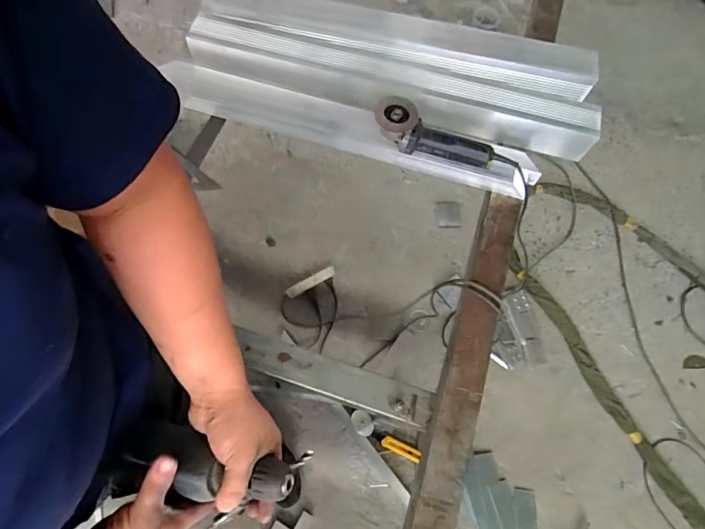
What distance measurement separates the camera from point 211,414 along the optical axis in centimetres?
41.4

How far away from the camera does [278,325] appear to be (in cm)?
129.6

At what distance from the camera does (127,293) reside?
378 millimetres

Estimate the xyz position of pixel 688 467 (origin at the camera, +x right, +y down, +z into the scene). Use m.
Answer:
(1.003, 0.606, 1.288)

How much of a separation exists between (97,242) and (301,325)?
1.00 m

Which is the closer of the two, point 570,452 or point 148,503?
point 148,503

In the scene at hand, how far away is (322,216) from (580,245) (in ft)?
3.08

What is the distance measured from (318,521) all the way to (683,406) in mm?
1191

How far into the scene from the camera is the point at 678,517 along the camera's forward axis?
1.23 m

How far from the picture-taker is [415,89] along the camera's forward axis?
1072 mm

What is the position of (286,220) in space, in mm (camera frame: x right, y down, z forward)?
(-229, -151, 1492)

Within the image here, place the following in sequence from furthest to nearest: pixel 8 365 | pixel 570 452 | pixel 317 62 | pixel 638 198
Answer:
1. pixel 638 198
2. pixel 570 452
3. pixel 317 62
4. pixel 8 365

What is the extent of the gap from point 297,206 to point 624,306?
119.3 centimetres

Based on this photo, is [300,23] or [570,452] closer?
[300,23]

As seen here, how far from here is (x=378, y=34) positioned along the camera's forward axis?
1.11m

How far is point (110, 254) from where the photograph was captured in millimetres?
355

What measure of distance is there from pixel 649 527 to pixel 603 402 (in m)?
0.34

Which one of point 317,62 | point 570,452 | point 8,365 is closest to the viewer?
point 8,365

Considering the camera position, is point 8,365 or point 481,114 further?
point 481,114

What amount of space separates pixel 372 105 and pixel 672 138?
5.045 feet

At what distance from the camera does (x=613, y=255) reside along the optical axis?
1565 millimetres

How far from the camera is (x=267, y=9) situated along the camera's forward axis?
3.579ft

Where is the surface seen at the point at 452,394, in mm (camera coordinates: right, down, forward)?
(208, 269, 896)
